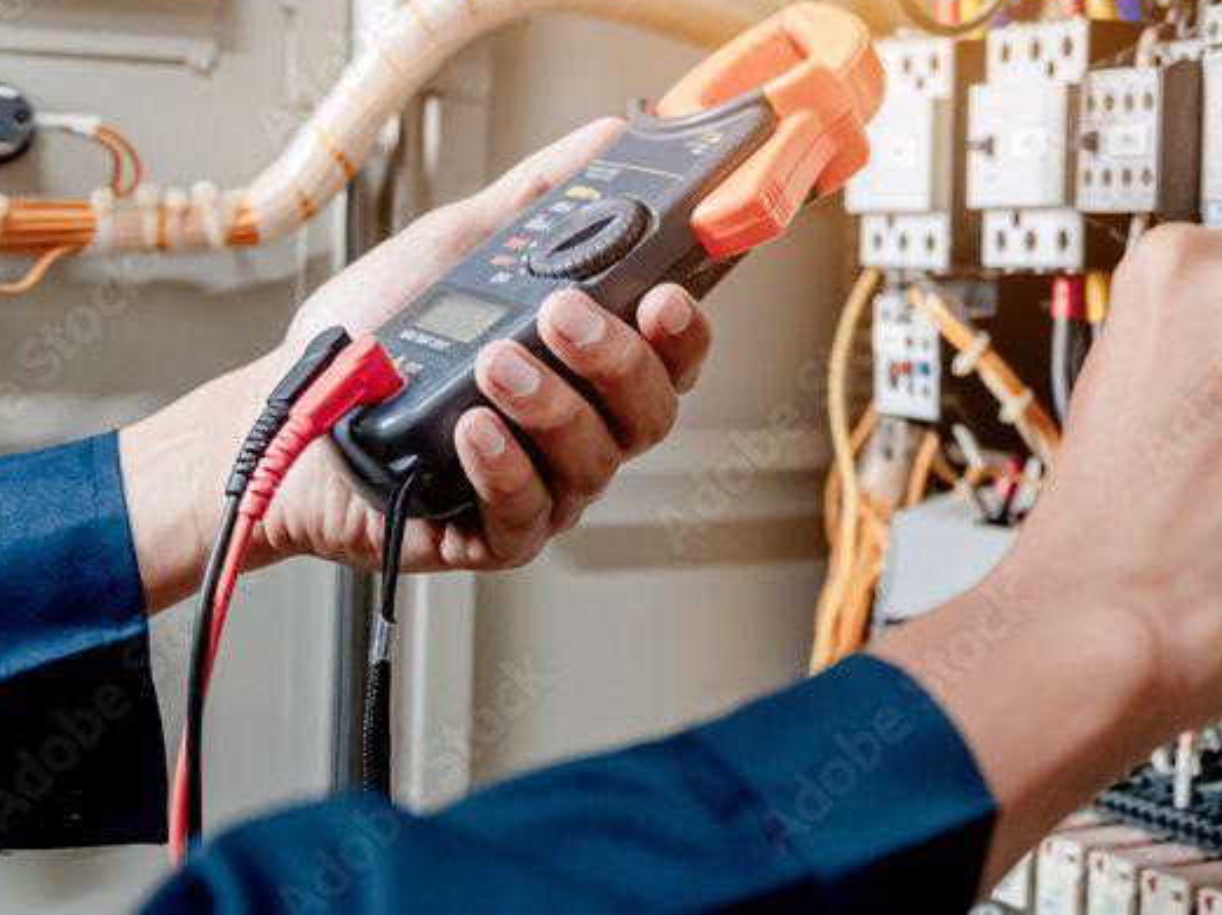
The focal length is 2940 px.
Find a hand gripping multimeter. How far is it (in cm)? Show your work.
Pixel: (625, 233)
Edges: (348, 458), (869, 36)
Size in pixels = √((869 − 348)² + (458 − 36)²) = 670 px
Physical size ≈ 21.0 cm
Depth = focal length × physical size / size in pixels = 2940 × 21.0 / 670 = 92.1 cm
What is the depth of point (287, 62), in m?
1.245
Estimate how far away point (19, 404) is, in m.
1.182
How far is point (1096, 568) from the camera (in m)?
0.664
